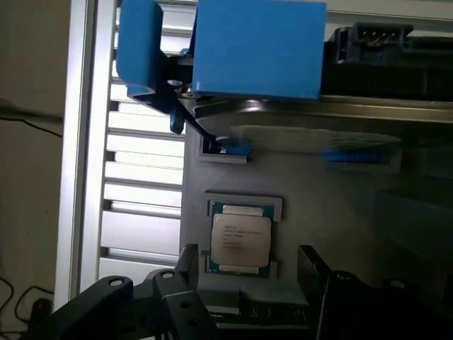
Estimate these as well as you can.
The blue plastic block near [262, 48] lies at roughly 5.4 centimetres from the camera.
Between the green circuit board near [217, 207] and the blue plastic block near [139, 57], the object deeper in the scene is the green circuit board.
